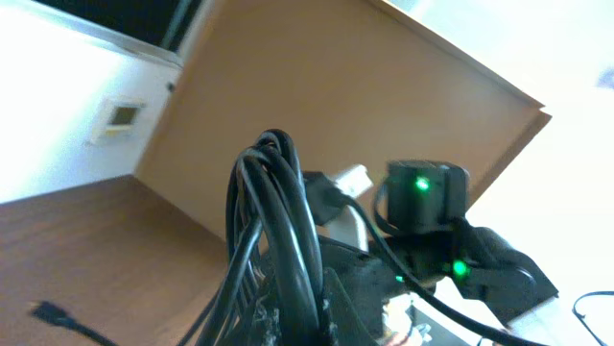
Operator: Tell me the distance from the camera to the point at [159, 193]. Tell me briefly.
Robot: Roughly 974 millimetres from the viewpoint.
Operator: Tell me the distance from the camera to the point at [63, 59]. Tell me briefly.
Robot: Roughly 565 millimetres from the viewpoint.
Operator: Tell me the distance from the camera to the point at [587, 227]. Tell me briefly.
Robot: Roughly 1761 millimetres from the viewpoint.
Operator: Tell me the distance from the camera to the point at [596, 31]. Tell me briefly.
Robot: Roughly 1619 millimetres from the viewpoint.
